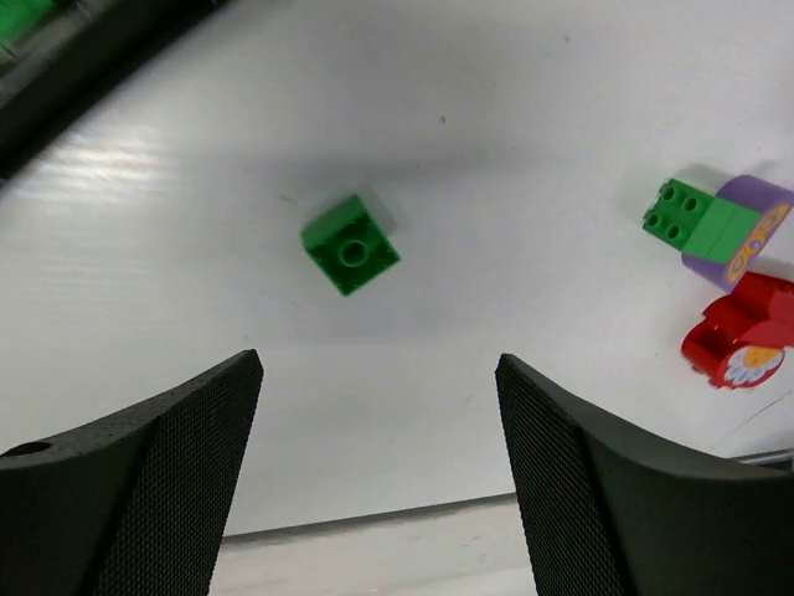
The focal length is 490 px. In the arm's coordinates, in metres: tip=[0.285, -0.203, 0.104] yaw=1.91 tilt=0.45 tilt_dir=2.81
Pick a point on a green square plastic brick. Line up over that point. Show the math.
Green square plastic brick: at (345, 242)
Going straight down, the gripper lands at: (332, 254)
Gap right in the image ~ 0.005 m
Gap up in the image ~ 0.006 m
Image right, in the arm's axes = (cos(yaw), sin(yaw)) = (cos(1.91), sin(1.91)) = (-0.333, 0.943)
Image up, in the arm's axes = (-sin(yaw), cos(yaw)) = (-0.943, -0.333)
Move = gap right * image right + gap up * image up = 0.005 * (-0.333, 0.943) + 0.006 * (-0.943, -0.333) = (-0.007, 0.003) m
Goal = tip + move = (0.285, -0.203) + (-0.007, 0.003) = (0.278, -0.200) m
Distance to move = sqrt((-0.007)**2 + 0.003**2) = 0.008 m
Lined up before the move (within 0.02 m)? 0.008 < 0.02, so yes
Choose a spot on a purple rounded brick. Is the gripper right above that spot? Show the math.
Purple rounded brick: at (771, 199)
Going straight down, the gripper lands at: (332, 254)
Gap right in the image ~ 0.236 m
Gap up in the image ~ 0.009 m
Image right, in the arm's axes = (cos(yaw), sin(yaw)) = (cos(1.91), sin(1.91)) = (-0.333, 0.943)
Image up, in the arm's axes = (-sin(yaw), cos(yaw)) = (-0.943, -0.333)
Move = gap right * image right + gap up * image up = 0.236 * (-0.333, 0.943) + 0.009 * (-0.943, -0.333) = (-0.087, 0.220) m
Goal = tip + move = (0.285, -0.203) + (-0.087, 0.220) = (0.198, 0.017) m
Distance to move = sqrt((-0.087)**2 + 0.220**2) = 0.237 m
Lined up (within 0.02 m)? 0.237 >= 0.02, so no
